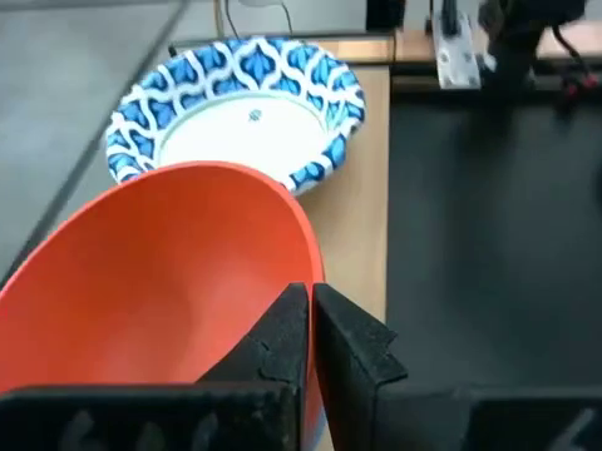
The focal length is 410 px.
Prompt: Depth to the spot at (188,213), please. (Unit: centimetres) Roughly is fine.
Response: 18 centimetres.

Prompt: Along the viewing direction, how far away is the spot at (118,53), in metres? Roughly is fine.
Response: 2.38 metres.

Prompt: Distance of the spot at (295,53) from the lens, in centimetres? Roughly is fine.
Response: 32 centimetres.

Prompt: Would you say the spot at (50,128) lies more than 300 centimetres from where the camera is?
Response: No.

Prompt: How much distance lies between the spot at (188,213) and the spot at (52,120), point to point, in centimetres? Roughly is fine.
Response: 232 centimetres.

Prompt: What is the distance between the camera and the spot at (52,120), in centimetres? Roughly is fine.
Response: 205 centimetres.

